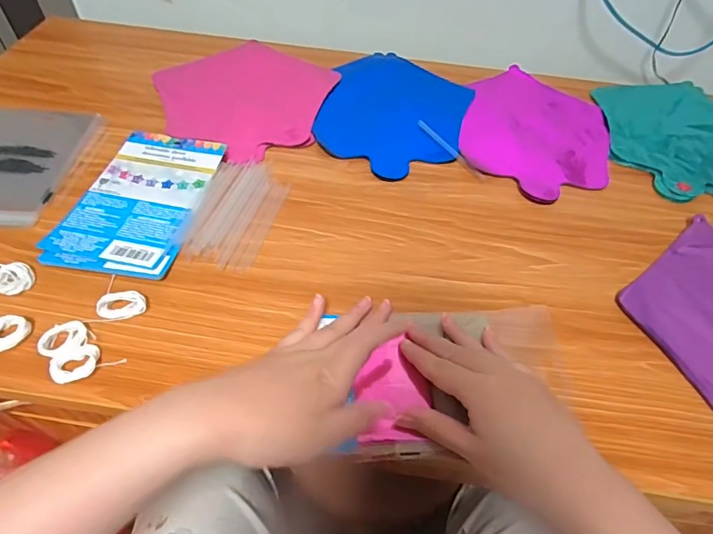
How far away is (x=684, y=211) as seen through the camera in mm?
484

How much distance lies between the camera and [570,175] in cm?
51.0

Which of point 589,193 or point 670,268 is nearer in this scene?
point 670,268

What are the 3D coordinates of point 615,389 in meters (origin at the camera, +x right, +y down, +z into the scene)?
(0.206, 0.098, 0.354)

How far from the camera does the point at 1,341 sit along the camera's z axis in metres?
0.350

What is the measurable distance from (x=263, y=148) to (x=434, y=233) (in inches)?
8.77

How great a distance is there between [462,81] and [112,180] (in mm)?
467

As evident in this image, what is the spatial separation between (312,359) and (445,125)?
1.203 feet

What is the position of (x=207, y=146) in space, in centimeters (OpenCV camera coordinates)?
(-16.9, -13.7, 50.5)

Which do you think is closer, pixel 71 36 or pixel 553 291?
pixel 553 291

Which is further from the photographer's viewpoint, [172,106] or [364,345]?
[172,106]

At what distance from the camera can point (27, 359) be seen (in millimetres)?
342

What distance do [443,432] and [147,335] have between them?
0.246 meters

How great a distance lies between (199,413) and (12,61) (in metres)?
0.609

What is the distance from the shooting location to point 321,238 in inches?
17.21

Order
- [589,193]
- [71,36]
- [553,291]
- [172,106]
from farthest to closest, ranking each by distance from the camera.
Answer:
[71,36] > [172,106] > [589,193] > [553,291]

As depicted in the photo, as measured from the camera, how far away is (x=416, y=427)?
1.027 ft

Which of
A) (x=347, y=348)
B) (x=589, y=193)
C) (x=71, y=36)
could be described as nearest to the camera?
(x=347, y=348)

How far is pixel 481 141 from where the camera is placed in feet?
1.763

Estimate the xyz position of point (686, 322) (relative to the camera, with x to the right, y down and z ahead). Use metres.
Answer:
(0.294, 0.049, 0.396)

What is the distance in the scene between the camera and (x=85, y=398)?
0.333m

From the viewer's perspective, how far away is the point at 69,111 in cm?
54.9

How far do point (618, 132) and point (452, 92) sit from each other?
0.220 meters
